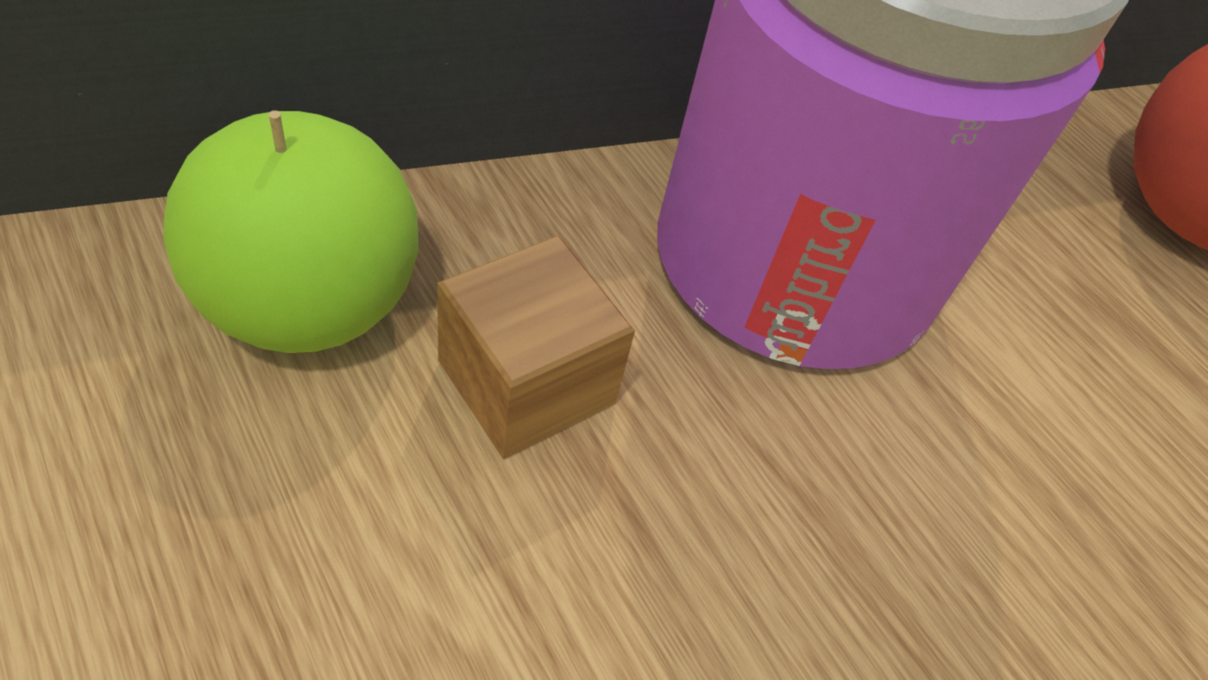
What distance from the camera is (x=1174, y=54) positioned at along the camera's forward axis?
0.368m

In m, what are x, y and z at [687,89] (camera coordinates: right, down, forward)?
(0.027, -0.081, 0.303)

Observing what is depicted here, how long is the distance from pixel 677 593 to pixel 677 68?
16.2cm

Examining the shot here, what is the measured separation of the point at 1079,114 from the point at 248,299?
1.017 ft

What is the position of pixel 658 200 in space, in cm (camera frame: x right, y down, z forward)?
(1.8, -4.5, 30.1)

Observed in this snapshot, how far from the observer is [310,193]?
0.691ft

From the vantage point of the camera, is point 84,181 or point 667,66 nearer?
point 84,181

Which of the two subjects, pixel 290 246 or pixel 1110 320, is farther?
pixel 1110 320

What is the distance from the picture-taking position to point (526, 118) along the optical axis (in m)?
0.293

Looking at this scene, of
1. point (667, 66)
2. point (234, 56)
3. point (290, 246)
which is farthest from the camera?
point (667, 66)

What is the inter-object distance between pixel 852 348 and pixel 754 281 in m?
0.035

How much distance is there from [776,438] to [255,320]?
135 mm

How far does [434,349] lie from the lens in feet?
0.837

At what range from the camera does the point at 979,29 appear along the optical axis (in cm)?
17.9

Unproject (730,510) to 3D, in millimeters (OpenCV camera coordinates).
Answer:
(32, 43, 238)

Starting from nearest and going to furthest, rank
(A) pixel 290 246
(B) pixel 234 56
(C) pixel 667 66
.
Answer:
(A) pixel 290 246
(B) pixel 234 56
(C) pixel 667 66

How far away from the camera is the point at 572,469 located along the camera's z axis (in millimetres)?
239

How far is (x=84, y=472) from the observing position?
8.70 inches

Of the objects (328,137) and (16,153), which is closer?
(328,137)

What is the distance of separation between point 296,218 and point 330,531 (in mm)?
73

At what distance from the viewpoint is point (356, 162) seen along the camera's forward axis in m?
0.221

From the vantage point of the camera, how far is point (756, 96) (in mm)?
210

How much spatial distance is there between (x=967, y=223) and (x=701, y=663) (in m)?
0.119
